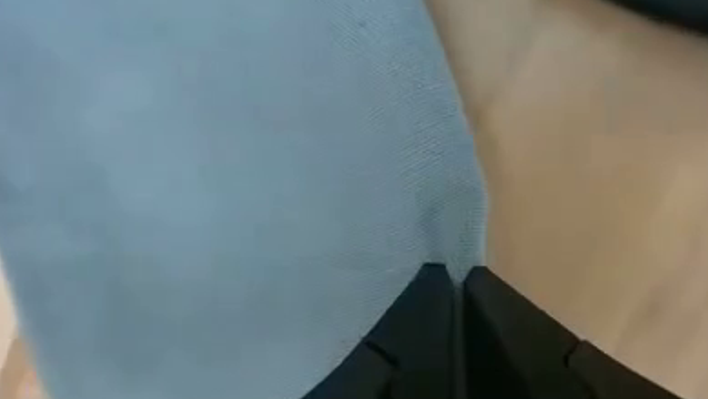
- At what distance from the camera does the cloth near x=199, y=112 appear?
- about 14.2 centimetres
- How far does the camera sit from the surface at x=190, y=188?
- about 14.6 centimetres
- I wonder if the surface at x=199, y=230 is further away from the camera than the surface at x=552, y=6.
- yes
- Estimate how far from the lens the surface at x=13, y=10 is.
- about 15.8 centimetres
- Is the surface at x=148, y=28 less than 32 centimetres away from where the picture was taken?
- yes
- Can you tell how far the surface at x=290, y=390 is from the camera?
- about 14.3 centimetres
